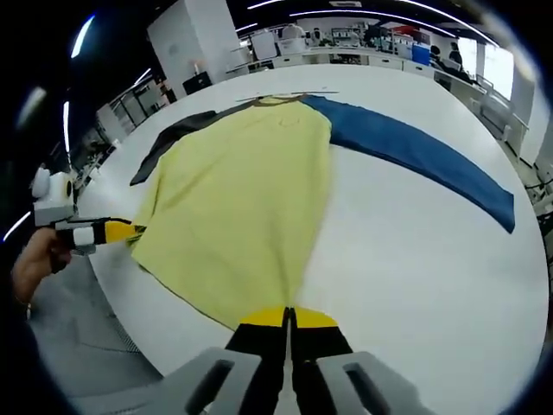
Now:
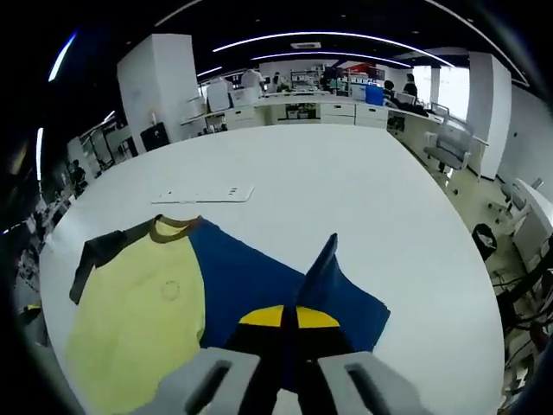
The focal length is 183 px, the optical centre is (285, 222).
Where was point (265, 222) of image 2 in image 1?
[360, 99]
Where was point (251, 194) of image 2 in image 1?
[341, 88]
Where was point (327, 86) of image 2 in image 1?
[371, 43]
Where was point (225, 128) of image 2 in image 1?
hidden
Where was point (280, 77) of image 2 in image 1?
[321, 32]
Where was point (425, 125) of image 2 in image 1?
[470, 92]
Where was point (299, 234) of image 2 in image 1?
[388, 105]
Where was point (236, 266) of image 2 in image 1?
[350, 110]
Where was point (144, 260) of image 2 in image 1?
[251, 117]
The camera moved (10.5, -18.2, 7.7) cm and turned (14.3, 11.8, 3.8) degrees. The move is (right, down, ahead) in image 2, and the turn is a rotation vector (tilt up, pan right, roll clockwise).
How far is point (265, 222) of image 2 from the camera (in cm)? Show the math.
Match in image 1: (360, 99)
Lens distortion: too large to triangulate
Depth by eye ≈ 29.5 cm
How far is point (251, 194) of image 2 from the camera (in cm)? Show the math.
Match in image 1: (341, 88)
Lens distortion: too large to triangulate
Depth by eye ≈ 36.2 cm
